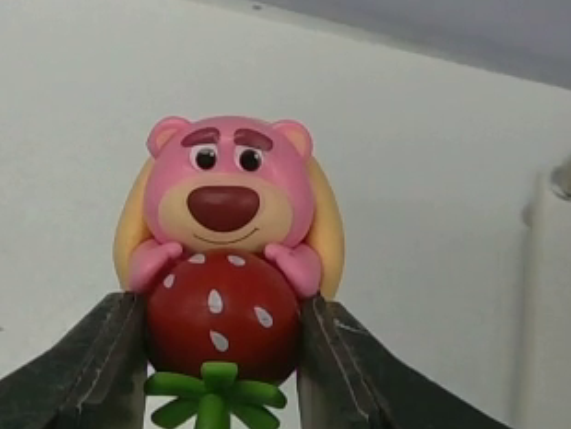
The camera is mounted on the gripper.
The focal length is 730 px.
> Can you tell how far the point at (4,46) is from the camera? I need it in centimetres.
66.1
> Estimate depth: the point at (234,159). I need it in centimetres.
14.7
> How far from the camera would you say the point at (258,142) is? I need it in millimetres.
150
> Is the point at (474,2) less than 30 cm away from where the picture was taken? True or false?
False
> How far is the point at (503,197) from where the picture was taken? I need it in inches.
24.8
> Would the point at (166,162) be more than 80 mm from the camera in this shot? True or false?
True
